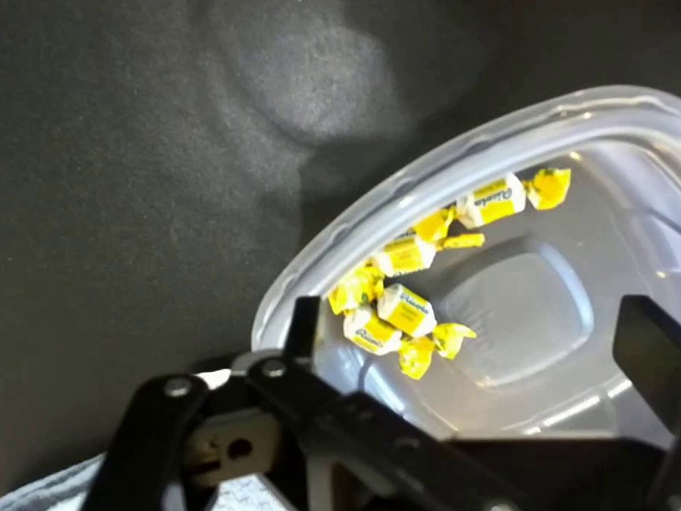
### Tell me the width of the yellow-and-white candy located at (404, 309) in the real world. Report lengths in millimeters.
approximately 16 mm

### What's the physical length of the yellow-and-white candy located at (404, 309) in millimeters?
approximately 26 mm

